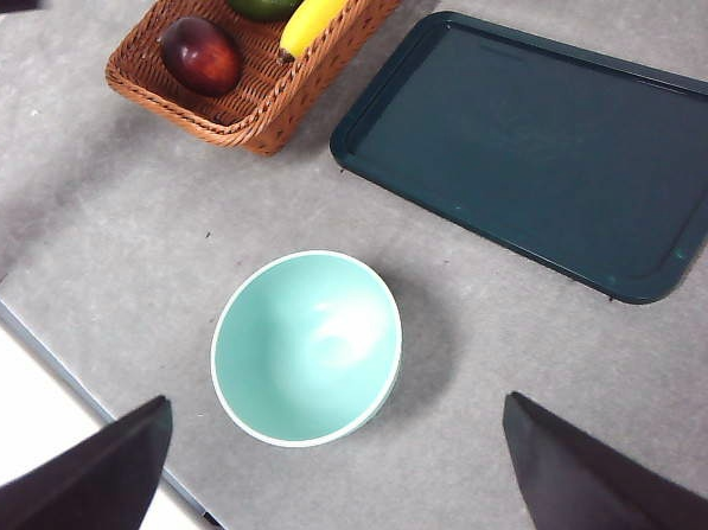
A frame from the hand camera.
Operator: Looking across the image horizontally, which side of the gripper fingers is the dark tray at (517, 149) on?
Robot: Right
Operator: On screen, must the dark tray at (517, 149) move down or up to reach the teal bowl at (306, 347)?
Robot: Down
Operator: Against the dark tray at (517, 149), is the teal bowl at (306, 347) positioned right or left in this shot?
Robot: Left
